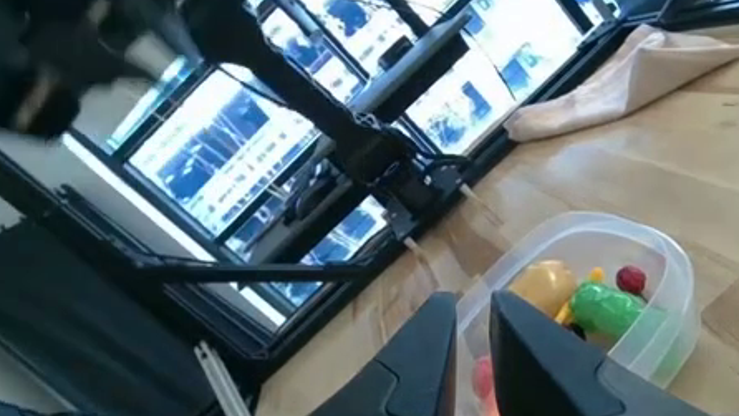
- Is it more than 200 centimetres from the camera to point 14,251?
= Yes
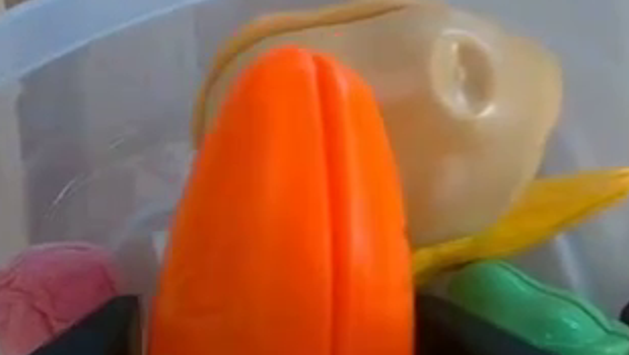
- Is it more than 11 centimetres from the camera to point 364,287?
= No
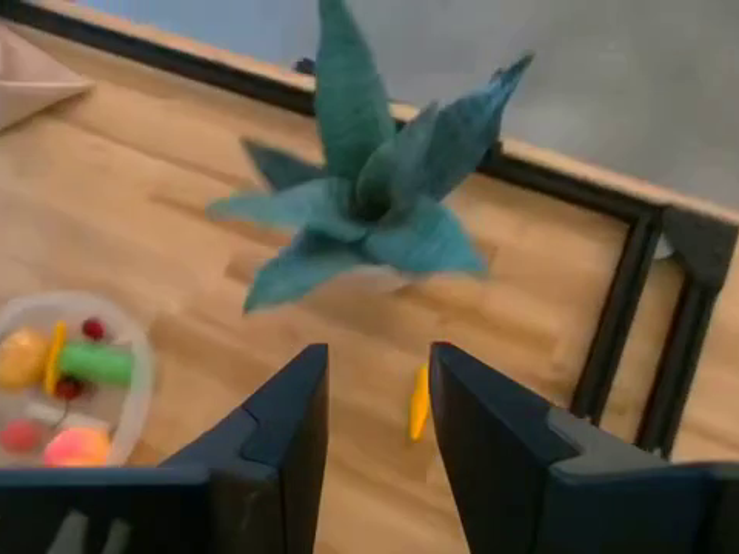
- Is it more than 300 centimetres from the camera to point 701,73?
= No
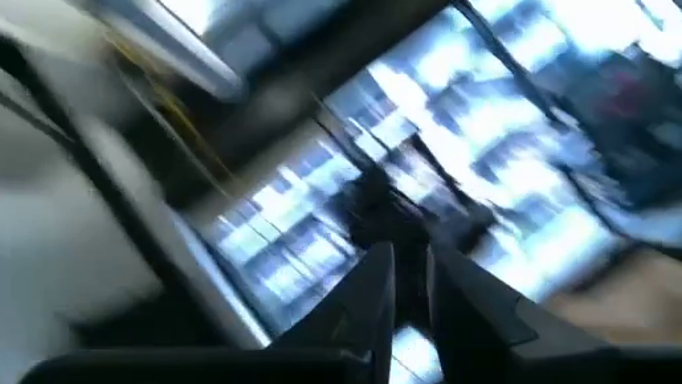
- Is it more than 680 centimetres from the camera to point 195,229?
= No
